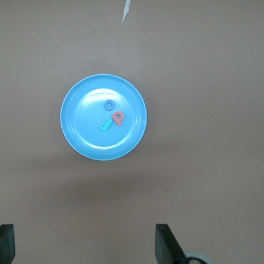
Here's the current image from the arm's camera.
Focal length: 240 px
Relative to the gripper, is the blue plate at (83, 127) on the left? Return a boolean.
true
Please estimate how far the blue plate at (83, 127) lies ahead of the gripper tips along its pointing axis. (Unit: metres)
about 0.41 m
